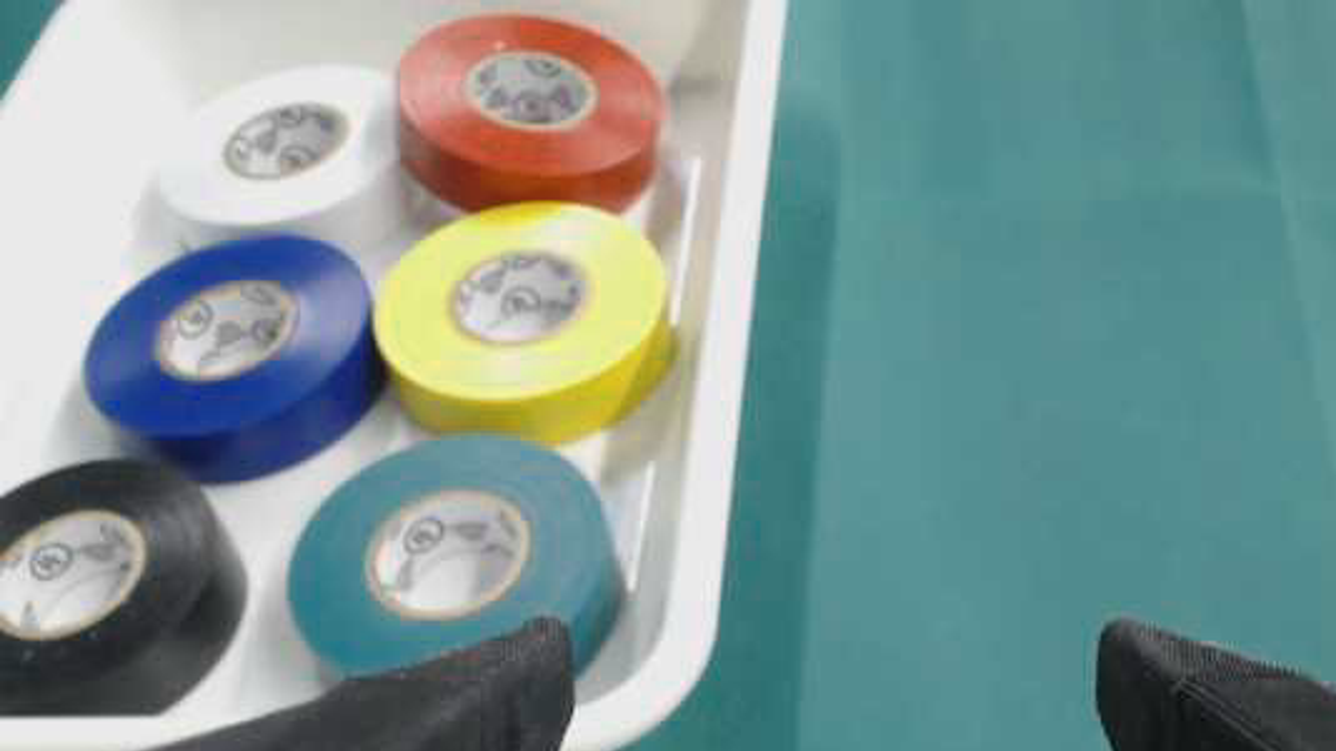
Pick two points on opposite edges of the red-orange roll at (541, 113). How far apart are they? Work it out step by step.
Real size ≈ 7.3 cm
Opposite edges: (400, 111), (663, 115)
Size in pixels = √((663 - 400)² + (115 - 111)²) = 263 px
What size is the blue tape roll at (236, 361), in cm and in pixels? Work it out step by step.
Real size ≈ 7.0 cm
Opposite edges: (103, 410), (371, 312)
Size in pixels = √((371 - 103)² + (410 - 312)²) = 285 px
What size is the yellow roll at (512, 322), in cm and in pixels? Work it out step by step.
Real size ≈ 7.3 cm
Opposite edges: (376, 322), (666, 322)
Size in pixels = 666 - 376 = 290 px
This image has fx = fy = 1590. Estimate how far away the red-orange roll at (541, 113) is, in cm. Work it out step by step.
Distance from the camera = focal length · real size / size in pixels = 1590 · 7.3 / 263 = 44.1 cm
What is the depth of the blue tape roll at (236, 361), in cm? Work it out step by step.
Distance from the camera = focal length · real size / size in pixels = 1590 · 7.0 / 285 = 39.1 cm
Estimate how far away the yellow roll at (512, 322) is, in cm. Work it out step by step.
Distance from the camera = focal length · real size / size in pixels = 1590 · 7.3 / 290 = 40.0 cm
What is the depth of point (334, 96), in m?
0.468
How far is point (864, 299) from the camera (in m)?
0.426
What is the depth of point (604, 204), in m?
0.442
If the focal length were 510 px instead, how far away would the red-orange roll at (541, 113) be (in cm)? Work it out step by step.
Distance from the camera = focal length · real size / size in pixels = 510 · 7.3 / 263 = 14.2 cm
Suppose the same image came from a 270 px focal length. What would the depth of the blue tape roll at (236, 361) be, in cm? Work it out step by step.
Distance from the camera = focal length · real size / size in pixels = 270 · 7.0 / 285 = 6.6 cm
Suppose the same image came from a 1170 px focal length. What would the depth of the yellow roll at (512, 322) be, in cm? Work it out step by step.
Distance from the camera = focal length · real size / size in pixels = 1170 · 7.3 / 290 = 29.5 cm
